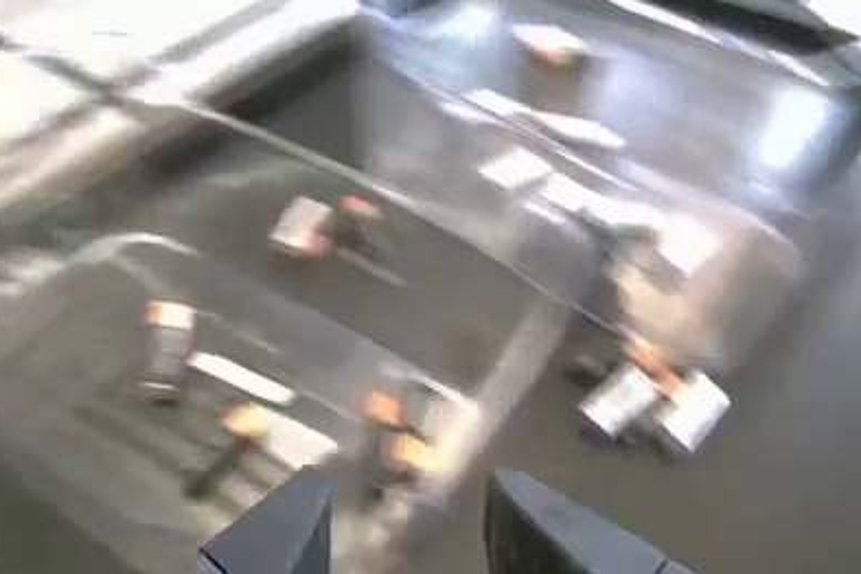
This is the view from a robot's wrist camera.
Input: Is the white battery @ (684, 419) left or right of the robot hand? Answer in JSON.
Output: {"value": "right"}
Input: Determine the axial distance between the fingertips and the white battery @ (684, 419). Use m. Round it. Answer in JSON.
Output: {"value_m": 0.20}
